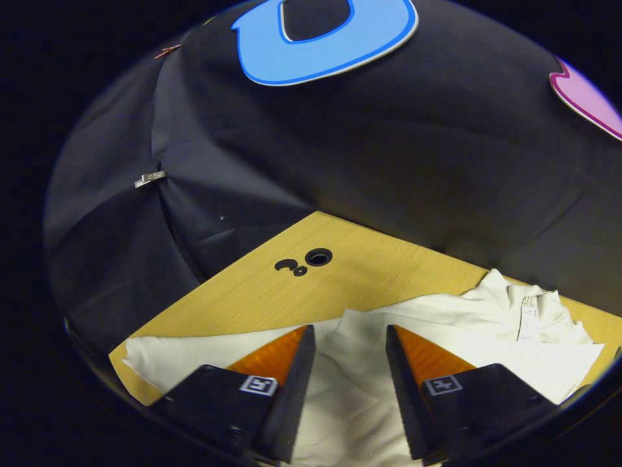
Tell me the distance between the camera and the sleeve seen at (349, 370). In millimeters, please. Digits only.
Answer: 192
Which sits closer to the camera, the point at (440, 104) or the point at (352, 149), in this frame?
Answer: point at (440, 104)
What depth does the camera see the point at (400, 104) at, in millimeters? Digits only.
Answer: 187
